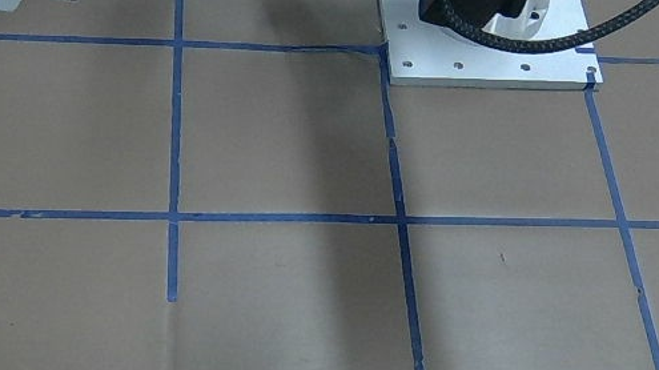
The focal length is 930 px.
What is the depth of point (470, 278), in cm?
94.8
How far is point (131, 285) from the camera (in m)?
0.93
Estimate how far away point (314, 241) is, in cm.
96.0
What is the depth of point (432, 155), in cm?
102.9
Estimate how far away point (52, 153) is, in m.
1.00
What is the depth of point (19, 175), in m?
0.99
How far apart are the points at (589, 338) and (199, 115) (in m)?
0.48
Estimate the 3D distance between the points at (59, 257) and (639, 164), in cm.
64.5
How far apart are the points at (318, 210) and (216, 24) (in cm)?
28.6
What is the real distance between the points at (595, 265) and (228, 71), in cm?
46.1
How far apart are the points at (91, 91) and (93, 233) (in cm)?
19.0
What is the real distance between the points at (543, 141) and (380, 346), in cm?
33.0
